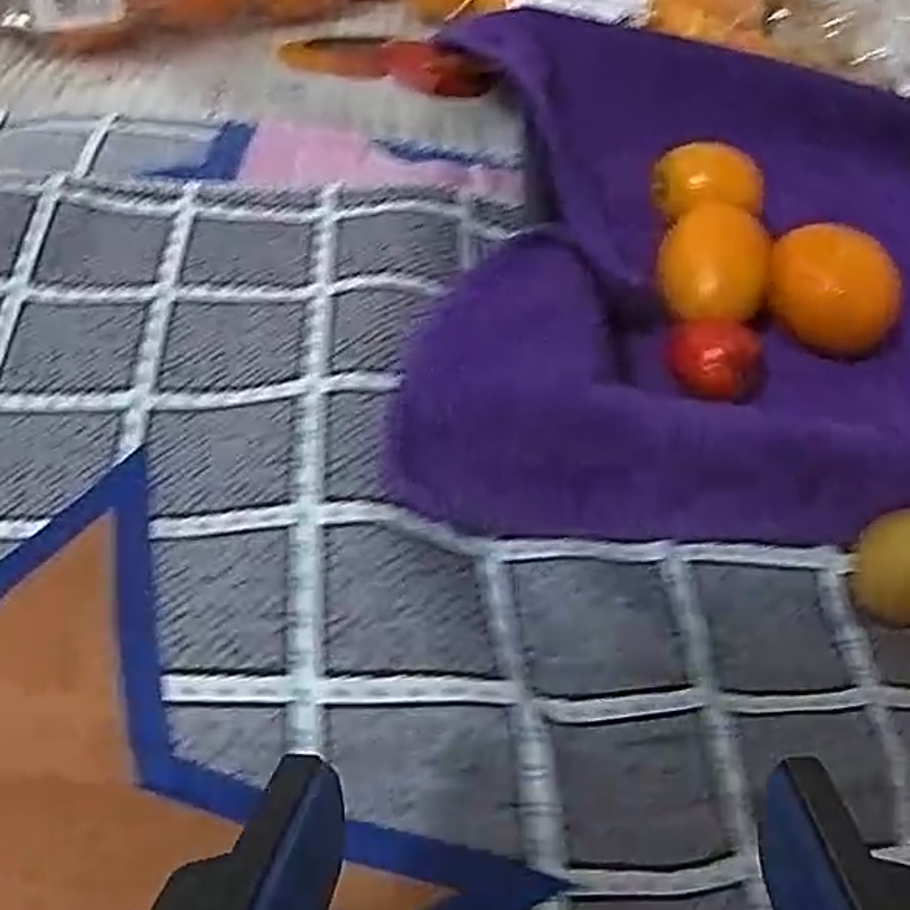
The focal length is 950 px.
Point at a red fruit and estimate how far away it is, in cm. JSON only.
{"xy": [717, 359], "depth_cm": 23.1}
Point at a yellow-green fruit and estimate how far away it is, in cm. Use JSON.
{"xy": [906, 560], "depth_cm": 20.9}
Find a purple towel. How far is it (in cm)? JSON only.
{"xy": [546, 414], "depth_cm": 19.2}
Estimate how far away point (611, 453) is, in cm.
19.8
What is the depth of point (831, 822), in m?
0.097
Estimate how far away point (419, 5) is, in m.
0.360
